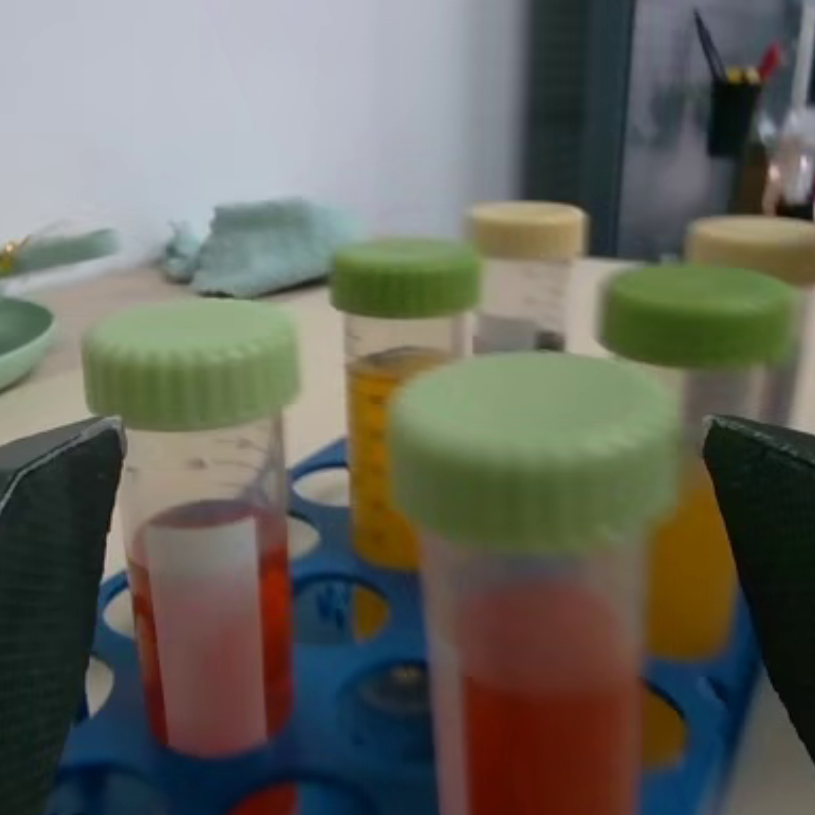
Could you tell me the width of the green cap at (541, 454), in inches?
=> ~1.4 inches
